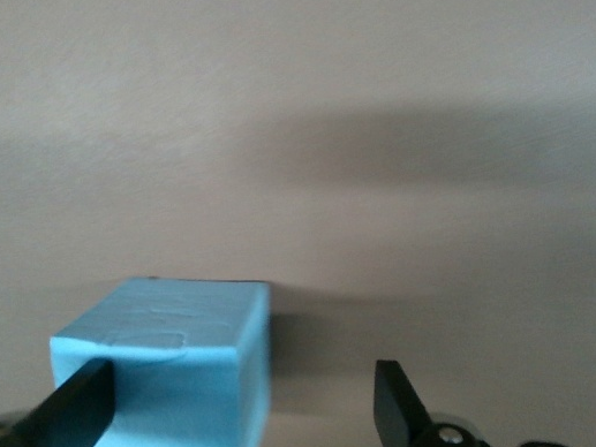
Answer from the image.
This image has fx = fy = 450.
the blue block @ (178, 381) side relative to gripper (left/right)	left
